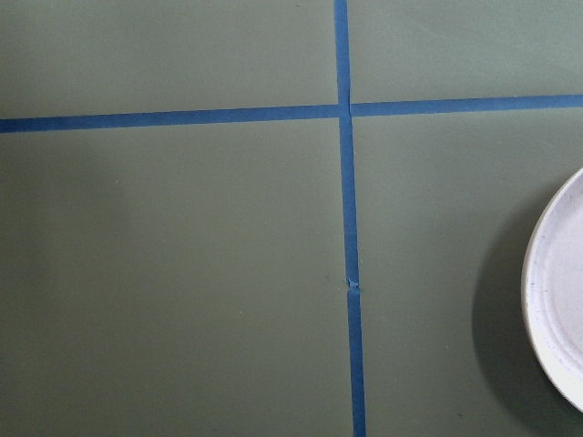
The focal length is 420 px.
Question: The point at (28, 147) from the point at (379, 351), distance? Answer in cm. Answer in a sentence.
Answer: A straight line from the point at (28, 147) to the point at (379, 351) would be 30.8 centimeters long.

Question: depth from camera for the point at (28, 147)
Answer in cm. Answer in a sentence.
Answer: Looking through the camera, the point at (28, 147) is about 31.3 centimeters away.

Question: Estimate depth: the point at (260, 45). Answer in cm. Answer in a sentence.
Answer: Looking through the camera, the point at (260, 45) is about 31.6 centimeters away.

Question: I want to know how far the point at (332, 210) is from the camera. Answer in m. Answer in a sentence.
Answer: The z-distance from the camera to the point at (332, 210) is 0.326 meters.

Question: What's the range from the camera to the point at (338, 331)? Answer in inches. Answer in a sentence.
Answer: The distance from the camera to the point at (338, 331) is 13.0 inches.

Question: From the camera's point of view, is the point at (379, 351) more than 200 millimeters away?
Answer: Yes

